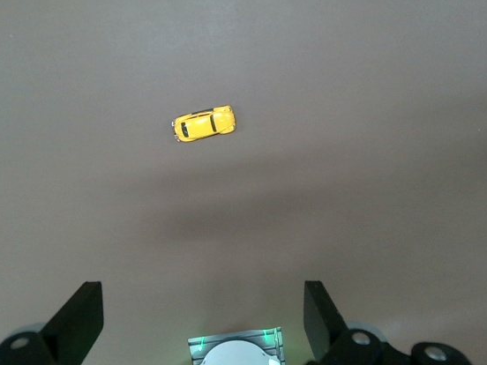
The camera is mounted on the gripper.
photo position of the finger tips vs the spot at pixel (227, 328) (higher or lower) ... higher
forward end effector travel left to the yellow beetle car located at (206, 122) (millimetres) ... 425
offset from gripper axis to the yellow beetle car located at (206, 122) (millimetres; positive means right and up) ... [-23, 83]
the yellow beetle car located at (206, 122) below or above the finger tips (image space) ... above
